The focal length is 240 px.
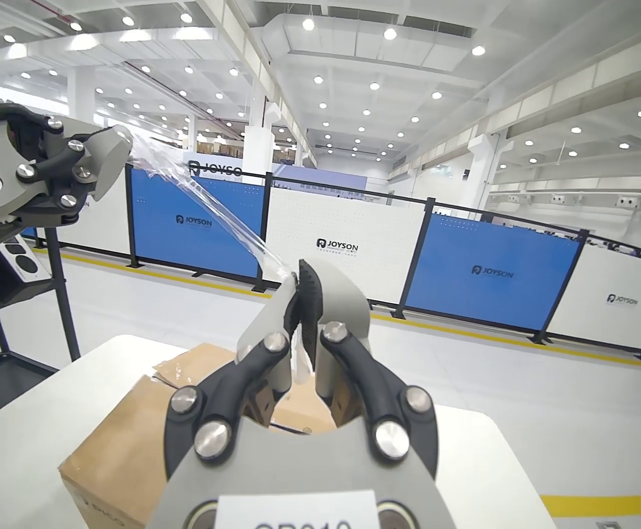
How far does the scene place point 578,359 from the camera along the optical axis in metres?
1.931

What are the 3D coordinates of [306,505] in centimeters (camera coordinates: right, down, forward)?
(-0.2, 4.7, 4.6)

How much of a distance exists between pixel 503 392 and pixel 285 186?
7.623 feet

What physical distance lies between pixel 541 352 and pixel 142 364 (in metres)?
2.808

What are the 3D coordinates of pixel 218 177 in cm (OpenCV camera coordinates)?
(-101.1, -92.5, 249.0)

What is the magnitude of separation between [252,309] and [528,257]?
2540mm

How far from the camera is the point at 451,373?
5.348 feet

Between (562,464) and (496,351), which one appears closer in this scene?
(562,464)

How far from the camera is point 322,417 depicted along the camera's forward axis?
295mm

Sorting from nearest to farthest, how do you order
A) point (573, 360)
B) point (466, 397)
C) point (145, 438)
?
1. point (145, 438)
2. point (466, 397)
3. point (573, 360)

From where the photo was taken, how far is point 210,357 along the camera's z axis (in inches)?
14.81

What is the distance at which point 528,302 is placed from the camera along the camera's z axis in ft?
7.335

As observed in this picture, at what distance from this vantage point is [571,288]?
2.131 m

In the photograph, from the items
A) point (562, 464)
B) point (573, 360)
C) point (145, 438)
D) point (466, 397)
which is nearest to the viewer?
point (145, 438)

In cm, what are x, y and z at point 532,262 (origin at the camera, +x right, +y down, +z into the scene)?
(200.0, -4.1, 214.4)

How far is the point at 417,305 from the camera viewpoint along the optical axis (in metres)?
2.448

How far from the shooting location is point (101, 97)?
447.8 centimetres

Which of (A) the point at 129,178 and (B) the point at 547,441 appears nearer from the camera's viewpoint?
(B) the point at 547,441

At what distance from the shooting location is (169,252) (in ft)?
8.489

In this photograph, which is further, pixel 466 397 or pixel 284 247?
pixel 284 247

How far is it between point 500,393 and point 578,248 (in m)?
1.665

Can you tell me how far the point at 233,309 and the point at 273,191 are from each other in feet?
3.762

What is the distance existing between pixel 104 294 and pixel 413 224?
2726 millimetres
